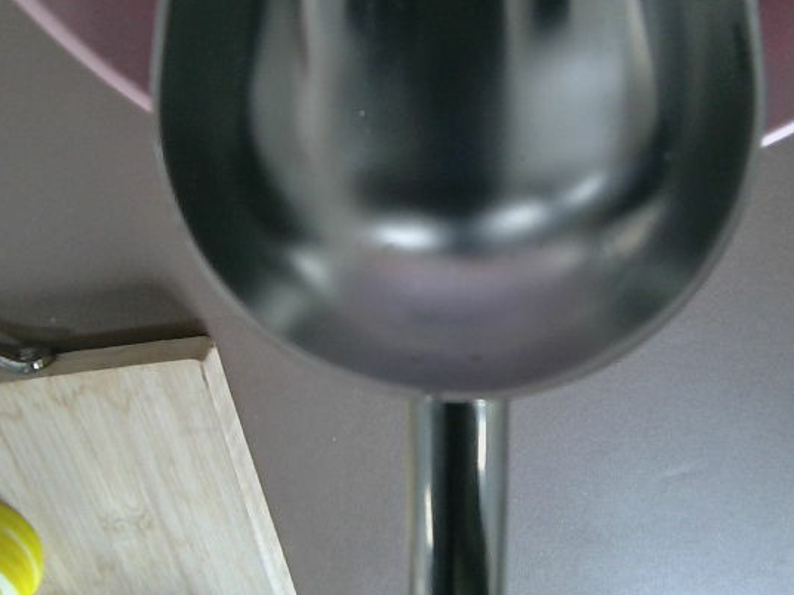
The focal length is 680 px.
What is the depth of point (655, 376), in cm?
26.0
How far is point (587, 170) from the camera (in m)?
0.12
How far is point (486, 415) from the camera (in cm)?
11.2
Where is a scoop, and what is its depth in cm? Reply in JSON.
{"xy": [458, 135], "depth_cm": 11.9}
